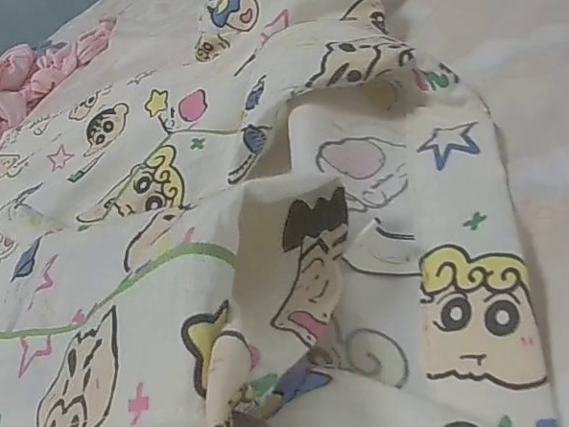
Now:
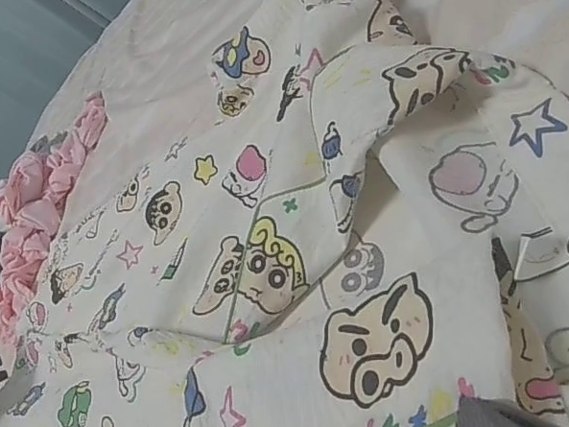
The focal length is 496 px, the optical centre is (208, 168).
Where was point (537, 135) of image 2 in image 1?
[446, 150]
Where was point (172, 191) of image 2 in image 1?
[119, 112]
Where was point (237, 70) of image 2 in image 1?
[222, 20]
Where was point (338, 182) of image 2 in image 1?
[243, 131]
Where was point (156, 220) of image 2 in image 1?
[96, 134]
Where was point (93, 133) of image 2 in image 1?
[91, 51]
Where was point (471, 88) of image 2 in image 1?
[409, 90]
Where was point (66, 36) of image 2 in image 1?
out of view
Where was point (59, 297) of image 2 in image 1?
out of view
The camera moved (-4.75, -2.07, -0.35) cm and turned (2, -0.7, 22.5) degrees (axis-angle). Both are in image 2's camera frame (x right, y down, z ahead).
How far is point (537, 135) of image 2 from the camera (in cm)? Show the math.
Same point in image 1: (446, 150)
Lens distortion: too large to triangulate
Estimated depth ≈ 16.9 cm
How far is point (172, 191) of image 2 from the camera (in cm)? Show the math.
Same point in image 1: (119, 112)
Lens distortion: small
Corrected for the turn = (119, 112) rotated by (-2, 0.7, -22.5) degrees = (114, 166)
Shift in x = 114 - 172 = -58 px
Pixels from centre = 114 - 208 = -94 px
Depth = (focal length × move right - pixels from centre × move ahead) / shift = (496 × (-4.75) - (-94) × (-0.35)) / (-58) = (-2356 - 32.9) / (-58) = -2388.9 / (-58) = 41.2 cm
